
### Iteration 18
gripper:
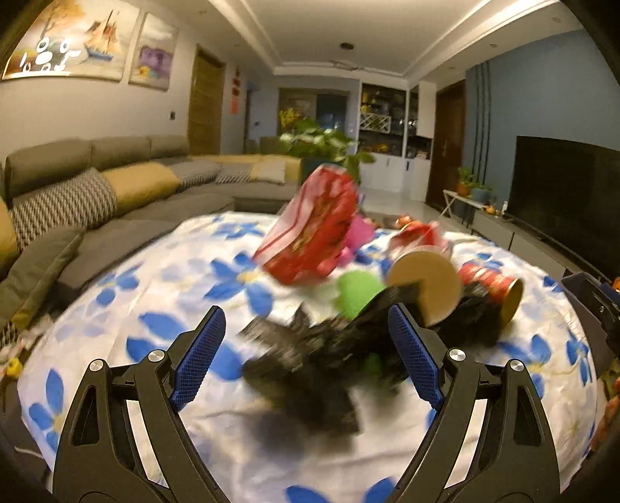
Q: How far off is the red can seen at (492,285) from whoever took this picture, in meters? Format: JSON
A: {"answer_m": 0.20}
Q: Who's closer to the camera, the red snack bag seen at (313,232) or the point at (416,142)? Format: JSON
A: {"answer": "red snack bag seen at (313,232)"}

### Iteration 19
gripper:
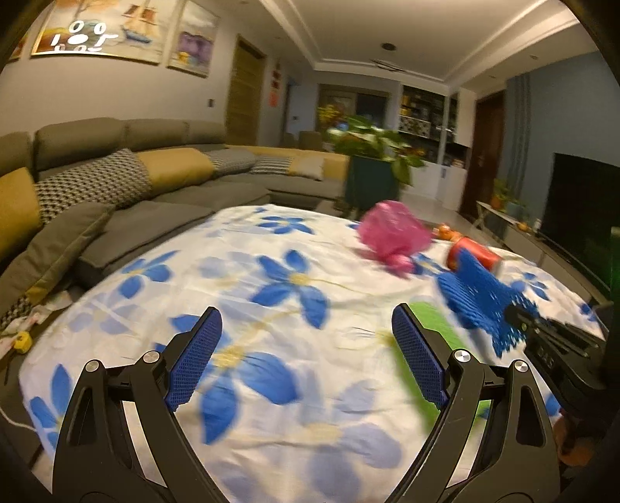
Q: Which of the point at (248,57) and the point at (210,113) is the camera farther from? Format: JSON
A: {"answer": "point at (248,57)"}

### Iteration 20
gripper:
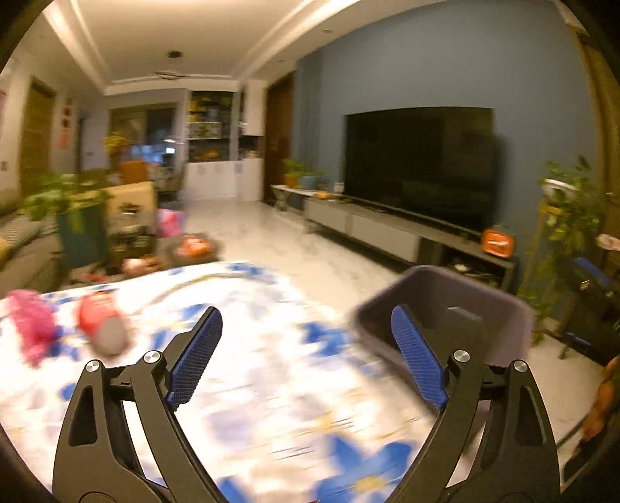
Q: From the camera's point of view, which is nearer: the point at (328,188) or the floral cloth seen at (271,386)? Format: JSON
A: {"answer": "floral cloth seen at (271,386)"}
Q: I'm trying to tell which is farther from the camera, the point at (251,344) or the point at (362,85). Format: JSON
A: {"answer": "point at (362,85)"}
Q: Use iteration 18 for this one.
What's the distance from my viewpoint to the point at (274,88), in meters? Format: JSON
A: {"answer_m": 4.26}

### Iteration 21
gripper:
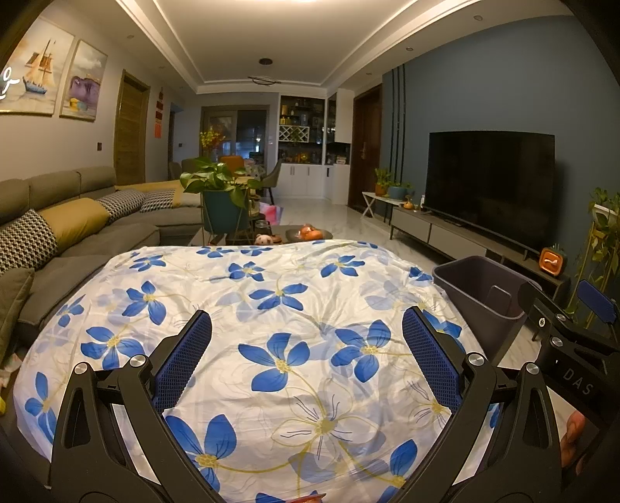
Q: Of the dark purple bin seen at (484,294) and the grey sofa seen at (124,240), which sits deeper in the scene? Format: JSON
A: {"answer": "grey sofa"}
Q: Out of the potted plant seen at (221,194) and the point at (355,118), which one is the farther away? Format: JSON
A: {"answer": "point at (355,118)"}
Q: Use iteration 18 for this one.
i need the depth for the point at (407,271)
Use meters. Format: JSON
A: {"answer_m": 0.20}
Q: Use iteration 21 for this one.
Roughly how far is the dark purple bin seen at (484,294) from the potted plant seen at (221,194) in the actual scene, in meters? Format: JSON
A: {"answer_m": 0.84}
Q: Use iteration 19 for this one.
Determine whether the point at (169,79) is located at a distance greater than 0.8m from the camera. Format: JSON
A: {"answer": true}
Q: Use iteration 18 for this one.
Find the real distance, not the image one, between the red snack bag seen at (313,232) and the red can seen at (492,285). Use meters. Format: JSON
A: {"answer_m": 0.22}
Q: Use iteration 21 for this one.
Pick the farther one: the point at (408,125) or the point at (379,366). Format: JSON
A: {"answer": "point at (408,125)"}
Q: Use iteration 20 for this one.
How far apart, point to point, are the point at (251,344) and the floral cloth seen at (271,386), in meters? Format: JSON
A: {"answer_m": 0.05}
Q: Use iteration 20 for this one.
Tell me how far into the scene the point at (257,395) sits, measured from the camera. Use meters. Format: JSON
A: {"answer_m": 0.16}
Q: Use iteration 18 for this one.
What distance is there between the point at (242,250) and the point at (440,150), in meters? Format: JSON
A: {"answer_m": 4.47}
